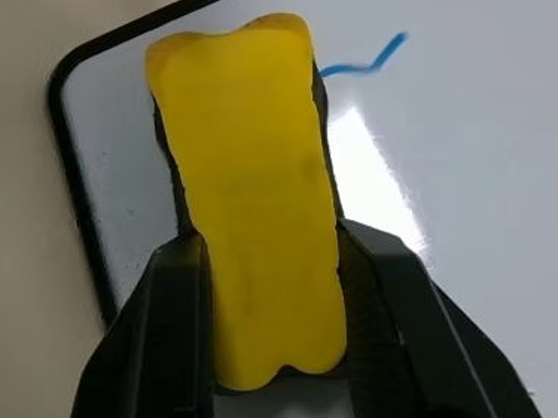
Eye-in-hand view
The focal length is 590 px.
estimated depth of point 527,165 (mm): 115
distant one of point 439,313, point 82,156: point 82,156
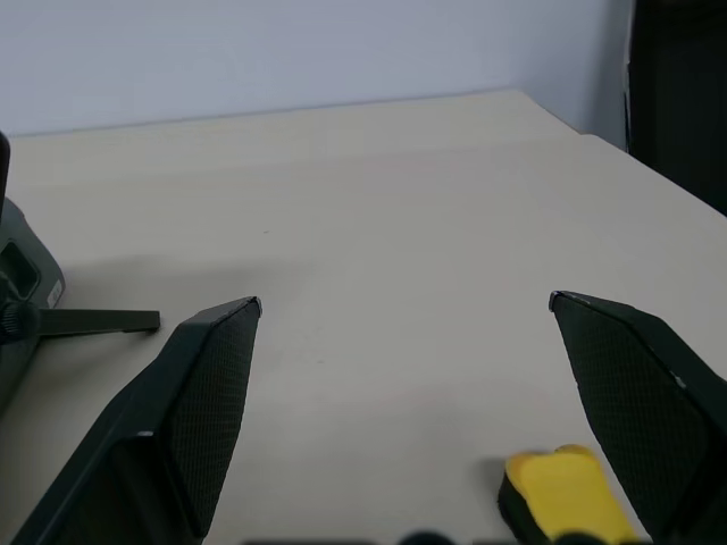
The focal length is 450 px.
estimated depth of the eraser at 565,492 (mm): 149
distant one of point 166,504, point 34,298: point 34,298
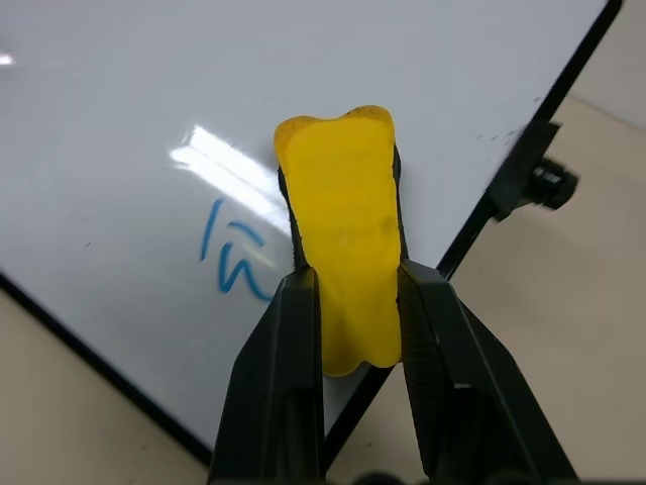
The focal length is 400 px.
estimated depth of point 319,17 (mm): 149
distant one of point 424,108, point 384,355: point 424,108
